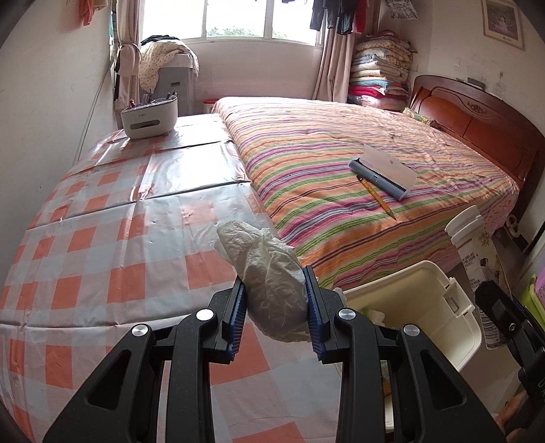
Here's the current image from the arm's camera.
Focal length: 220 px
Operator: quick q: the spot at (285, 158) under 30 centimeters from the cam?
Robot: No.
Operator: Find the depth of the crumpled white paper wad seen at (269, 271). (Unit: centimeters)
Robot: 10.0 centimeters.
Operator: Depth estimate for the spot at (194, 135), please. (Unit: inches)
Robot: 24.8 inches.
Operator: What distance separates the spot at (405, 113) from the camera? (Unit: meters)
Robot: 1.695 meters.
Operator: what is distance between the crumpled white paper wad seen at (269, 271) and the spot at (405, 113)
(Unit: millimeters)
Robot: 2363 millimeters.
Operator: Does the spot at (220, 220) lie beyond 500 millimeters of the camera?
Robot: No.
